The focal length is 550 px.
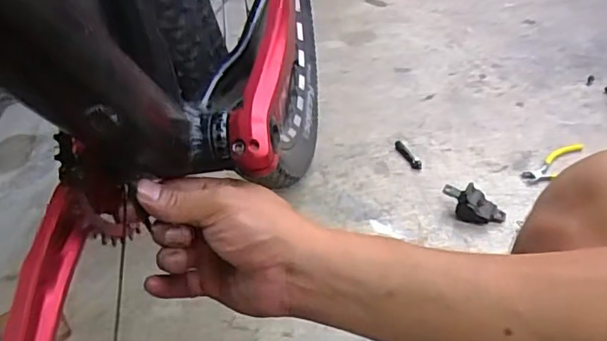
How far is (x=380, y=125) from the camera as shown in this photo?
931 millimetres

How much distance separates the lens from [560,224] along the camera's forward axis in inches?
15.52

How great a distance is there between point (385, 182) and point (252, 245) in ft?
1.649

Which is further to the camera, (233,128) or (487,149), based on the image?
(487,149)

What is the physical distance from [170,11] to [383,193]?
461 mm

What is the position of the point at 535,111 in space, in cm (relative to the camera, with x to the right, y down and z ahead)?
(39.2, -10.0, 92.0)

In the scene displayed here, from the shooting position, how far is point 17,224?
0.811 metres

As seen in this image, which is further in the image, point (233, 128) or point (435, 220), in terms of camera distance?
point (435, 220)

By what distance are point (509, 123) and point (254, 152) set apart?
654mm

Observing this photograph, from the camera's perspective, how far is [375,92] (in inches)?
40.25

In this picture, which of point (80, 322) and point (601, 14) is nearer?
point (80, 322)

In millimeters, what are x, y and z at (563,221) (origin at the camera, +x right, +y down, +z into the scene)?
(188, 37, 394)

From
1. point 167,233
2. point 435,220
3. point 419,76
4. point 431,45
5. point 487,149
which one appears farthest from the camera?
point 431,45

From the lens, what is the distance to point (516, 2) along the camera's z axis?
128.9cm

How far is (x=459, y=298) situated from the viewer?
1.031 ft

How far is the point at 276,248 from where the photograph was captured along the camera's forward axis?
0.335 meters

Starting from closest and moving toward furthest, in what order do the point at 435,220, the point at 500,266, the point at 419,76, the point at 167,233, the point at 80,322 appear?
the point at 500,266, the point at 167,233, the point at 80,322, the point at 435,220, the point at 419,76

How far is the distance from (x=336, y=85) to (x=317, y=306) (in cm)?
75.9

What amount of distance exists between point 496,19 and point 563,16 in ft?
0.469

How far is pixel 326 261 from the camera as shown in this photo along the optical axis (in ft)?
1.096

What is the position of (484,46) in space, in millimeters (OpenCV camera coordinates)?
(374, -255, 1125)

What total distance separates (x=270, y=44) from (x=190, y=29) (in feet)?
0.233

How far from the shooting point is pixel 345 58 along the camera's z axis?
3.717ft
